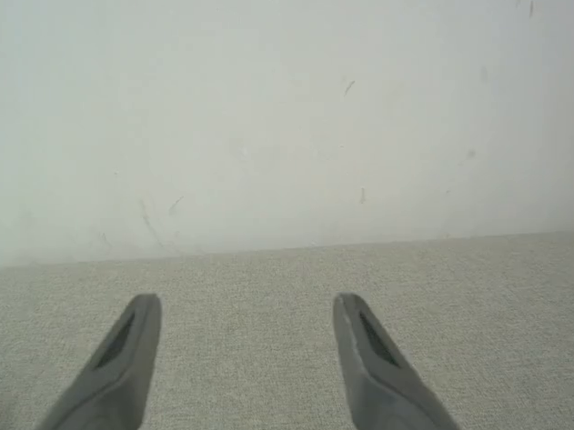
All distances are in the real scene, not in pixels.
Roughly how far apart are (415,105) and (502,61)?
9.7 cm

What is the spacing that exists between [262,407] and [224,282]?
0.459 ft

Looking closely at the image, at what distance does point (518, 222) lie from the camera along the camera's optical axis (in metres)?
0.591

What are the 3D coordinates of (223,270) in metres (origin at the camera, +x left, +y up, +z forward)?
(0.057, -0.050, 0.394)

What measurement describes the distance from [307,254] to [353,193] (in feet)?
0.499

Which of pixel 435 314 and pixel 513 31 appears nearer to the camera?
pixel 435 314

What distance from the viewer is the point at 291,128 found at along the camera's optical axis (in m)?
0.500

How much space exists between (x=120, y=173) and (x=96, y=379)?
462 millimetres

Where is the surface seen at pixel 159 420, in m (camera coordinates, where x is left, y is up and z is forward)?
(0.072, -0.117, 0.244)

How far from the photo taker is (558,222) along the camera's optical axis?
1.960ft

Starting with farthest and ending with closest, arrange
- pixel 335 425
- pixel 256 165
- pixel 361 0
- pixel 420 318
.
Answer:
pixel 256 165
pixel 361 0
pixel 420 318
pixel 335 425

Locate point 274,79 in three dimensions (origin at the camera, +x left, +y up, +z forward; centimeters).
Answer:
(1.4, 13.8, 47.2)

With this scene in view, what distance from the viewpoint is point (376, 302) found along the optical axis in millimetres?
346

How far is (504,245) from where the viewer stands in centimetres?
43.2

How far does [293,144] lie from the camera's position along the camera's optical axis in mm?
510

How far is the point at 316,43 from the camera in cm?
46.0

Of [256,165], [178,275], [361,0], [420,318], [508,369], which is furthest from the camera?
[256,165]

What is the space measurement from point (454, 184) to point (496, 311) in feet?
0.817

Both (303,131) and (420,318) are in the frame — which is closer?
(420,318)

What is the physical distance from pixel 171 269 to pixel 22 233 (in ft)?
0.816

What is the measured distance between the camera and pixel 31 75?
441 mm

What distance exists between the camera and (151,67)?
45.2cm

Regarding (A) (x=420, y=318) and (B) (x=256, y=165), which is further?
(B) (x=256, y=165)
